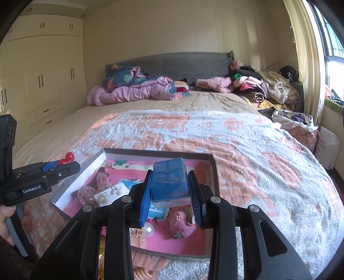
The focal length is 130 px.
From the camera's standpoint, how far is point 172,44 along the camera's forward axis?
178.2cm

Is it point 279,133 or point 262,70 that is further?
point 262,70

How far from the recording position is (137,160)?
34.1 cm

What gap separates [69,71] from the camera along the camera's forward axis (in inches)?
70.09

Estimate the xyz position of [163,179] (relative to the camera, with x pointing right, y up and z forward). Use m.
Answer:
(-0.006, -0.031, 0.103)

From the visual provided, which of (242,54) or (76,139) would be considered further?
(242,54)

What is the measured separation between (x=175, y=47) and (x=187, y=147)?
212.1 cm

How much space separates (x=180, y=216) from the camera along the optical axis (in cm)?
16.2

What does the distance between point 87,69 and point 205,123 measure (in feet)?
9.771

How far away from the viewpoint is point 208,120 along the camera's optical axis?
0.610 m

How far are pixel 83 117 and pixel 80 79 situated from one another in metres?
2.045

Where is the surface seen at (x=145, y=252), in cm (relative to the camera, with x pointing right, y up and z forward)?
(-3.2, -14.1, 12.0)

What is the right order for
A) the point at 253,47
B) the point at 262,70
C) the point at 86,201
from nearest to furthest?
1. the point at 86,201
2. the point at 253,47
3. the point at 262,70

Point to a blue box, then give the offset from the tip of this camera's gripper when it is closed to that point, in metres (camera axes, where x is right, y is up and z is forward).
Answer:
[169, 178], offset (-0.002, 0.007, -0.026)

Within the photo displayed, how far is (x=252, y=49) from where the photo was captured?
4.989 ft

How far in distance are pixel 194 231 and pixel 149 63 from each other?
2208 mm

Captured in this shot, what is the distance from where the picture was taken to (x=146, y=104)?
107.7 centimetres

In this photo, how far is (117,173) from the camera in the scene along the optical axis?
304 millimetres
